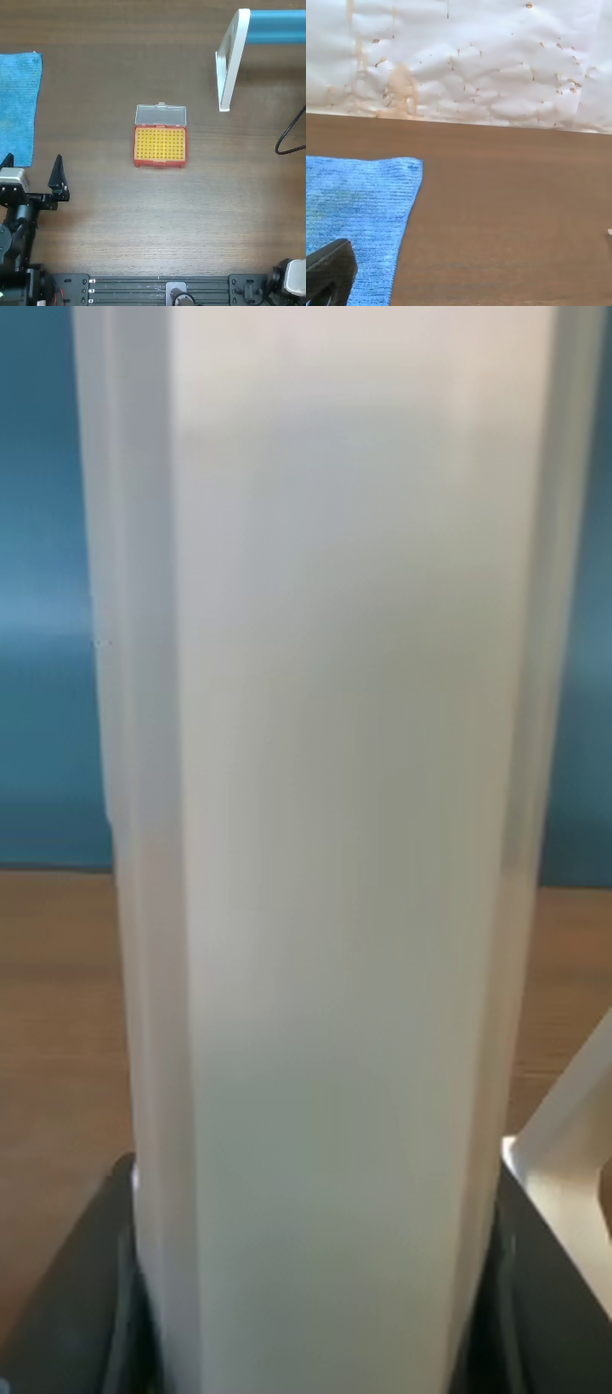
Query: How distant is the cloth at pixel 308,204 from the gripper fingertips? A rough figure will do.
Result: It measures 335 mm.
